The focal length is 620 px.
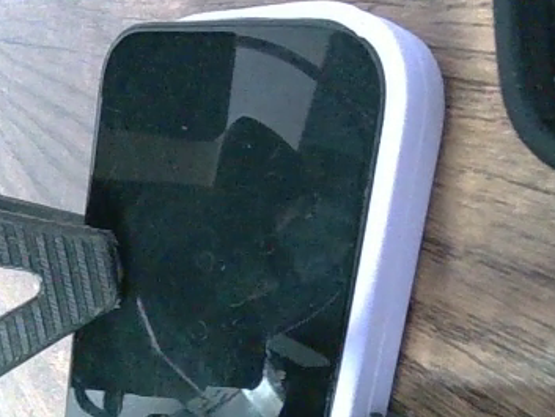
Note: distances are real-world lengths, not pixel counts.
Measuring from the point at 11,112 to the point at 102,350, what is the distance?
13.5cm

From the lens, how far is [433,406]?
9.1 centimetres

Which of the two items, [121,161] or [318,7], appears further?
[121,161]

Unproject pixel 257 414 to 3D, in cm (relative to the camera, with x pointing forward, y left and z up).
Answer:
(10.4, 0.4, -3.5)

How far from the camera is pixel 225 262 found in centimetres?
11.0

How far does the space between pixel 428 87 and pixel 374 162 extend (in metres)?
0.013

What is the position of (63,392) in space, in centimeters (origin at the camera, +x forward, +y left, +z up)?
(19.5, 7.0, -6.0)

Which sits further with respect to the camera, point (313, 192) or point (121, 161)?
point (121, 161)

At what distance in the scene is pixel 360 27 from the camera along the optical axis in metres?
0.092

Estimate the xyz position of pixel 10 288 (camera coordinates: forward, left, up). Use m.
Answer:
(0.236, 0.105, -0.031)

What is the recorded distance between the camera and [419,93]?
88 millimetres

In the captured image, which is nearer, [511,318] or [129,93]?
[511,318]

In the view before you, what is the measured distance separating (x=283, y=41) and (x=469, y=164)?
3.6cm

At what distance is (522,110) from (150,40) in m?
0.083

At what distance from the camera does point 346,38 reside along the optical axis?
0.093 metres

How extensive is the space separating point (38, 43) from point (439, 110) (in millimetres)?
172

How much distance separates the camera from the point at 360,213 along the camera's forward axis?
91mm

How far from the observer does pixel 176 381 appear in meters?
0.120

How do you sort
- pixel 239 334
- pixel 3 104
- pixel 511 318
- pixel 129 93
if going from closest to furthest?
pixel 511 318 → pixel 239 334 → pixel 129 93 → pixel 3 104

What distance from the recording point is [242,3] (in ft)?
0.421

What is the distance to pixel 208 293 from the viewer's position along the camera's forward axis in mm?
113

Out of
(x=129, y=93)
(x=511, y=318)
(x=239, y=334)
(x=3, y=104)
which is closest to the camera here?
(x=511, y=318)

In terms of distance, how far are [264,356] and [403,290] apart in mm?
27
